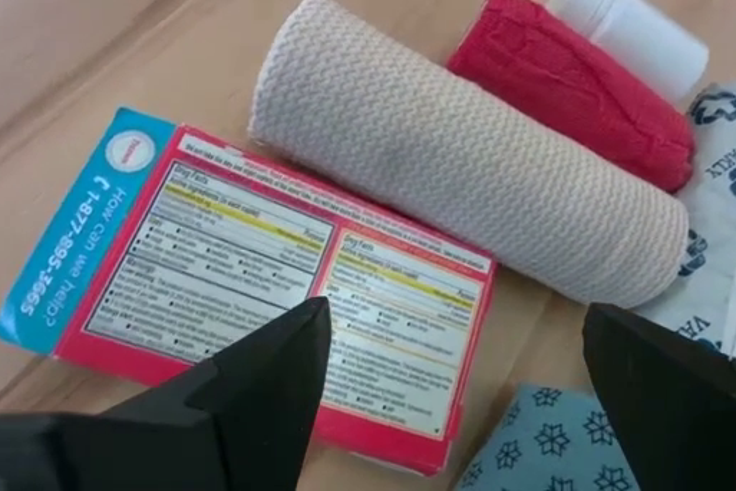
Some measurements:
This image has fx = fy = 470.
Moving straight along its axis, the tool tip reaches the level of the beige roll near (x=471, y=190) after 5.3 cm.
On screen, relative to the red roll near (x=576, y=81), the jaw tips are lower.
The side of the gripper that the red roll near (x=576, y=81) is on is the right.
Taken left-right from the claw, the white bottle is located 8.8 cm right.
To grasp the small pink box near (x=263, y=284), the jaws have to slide left.
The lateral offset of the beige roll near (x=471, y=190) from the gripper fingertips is 0.8 cm right.
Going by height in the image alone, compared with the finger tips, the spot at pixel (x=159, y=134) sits higher.
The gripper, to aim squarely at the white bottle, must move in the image up.
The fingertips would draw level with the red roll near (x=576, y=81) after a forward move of 10.6 cm.
